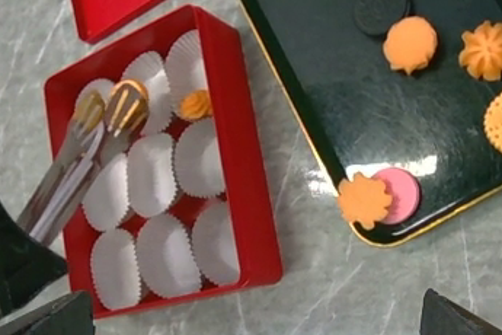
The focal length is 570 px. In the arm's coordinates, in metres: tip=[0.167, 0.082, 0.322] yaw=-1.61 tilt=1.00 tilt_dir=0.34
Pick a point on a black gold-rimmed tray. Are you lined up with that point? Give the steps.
Black gold-rimmed tray: at (320, 64)
Where the gripper would land if lowered vertically: (483, 267)
Error right in the image ≈ -0.131 m
Error up in the image ≈ 0.171 m
Image right, in the arm's axes = (cos(yaw), sin(yaw)) = (cos(-1.61), sin(-1.61)) = (-0.039, -0.999)
Image up, in the arm's axes = (-sin(yaw), cos(yaw)) = (0.999, -0.039)
Move = error right × image right + error up × image up = -0.131 × (-0.039, -0.999) + 0.171 × (0.999, -0.039) = (0.176, 0.124) m
Target = tip + move = (0.167, 0.082) + (0.176, 0.124) = (0.343, 0.206) m
Length of the move = √(0.176² + 0.124²) = 0.215 m
Lined up (within 0.02 m)? 0.215 ≥ 0.02, so no
